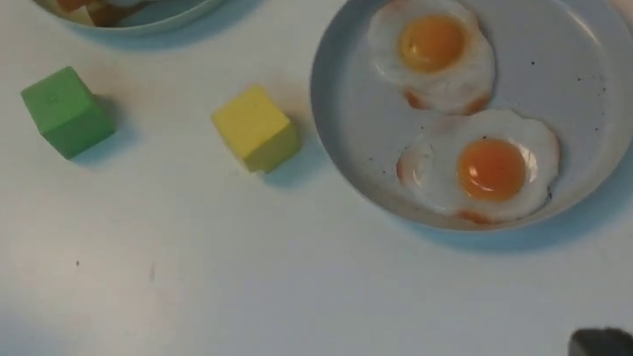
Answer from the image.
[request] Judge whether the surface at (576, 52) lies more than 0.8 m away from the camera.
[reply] no
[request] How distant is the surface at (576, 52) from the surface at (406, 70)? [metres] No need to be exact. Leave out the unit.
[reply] 0.10
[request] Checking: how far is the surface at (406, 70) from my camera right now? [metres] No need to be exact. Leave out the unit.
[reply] 0.47
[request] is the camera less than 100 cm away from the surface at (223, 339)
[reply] yes
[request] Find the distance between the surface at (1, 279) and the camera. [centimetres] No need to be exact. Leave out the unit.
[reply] 47
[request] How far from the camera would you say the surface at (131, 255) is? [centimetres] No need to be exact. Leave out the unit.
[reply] 46
